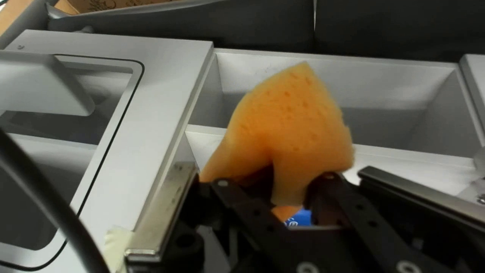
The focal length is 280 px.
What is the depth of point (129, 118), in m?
0.259
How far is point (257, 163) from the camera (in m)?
0.139
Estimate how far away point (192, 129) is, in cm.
25.9
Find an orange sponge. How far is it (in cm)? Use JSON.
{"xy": [291, 125], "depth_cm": 12.4}
